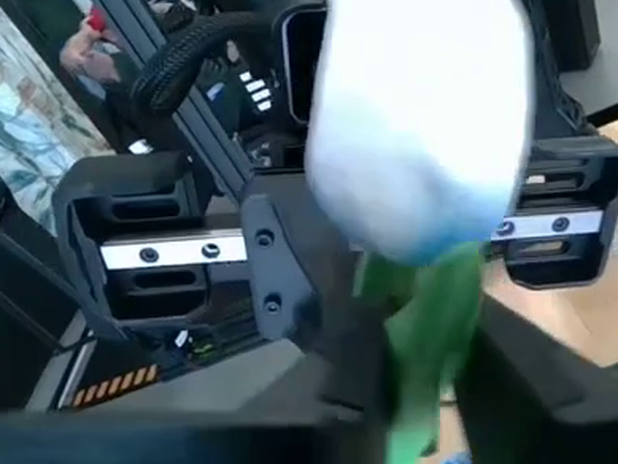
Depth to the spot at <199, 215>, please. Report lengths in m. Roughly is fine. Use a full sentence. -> From the viewpoint of this photo, the spot at <199, 215> is 0.2 meters away.
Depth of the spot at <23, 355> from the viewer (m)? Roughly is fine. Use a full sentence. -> The scene depth at the spot at <23, 355> is 2.6 meters.
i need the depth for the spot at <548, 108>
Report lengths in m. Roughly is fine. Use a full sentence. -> The camera is separated from the spot at <548, 108> by 0.5 meters.
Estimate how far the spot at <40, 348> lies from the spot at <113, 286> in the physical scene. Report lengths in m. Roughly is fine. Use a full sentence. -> The distance from the spot at <113, 286> to the spot at <40, 348> is 2.9 meters.
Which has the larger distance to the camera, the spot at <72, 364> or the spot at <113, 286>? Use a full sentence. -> Comparing the spot at <113, 286> and the spot at <72, 364>, the more distant object is the spot at <72, 364>.
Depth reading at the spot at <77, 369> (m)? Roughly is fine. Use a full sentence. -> The spot at <77, 369> has a depth from the camera of 2.5 meters.
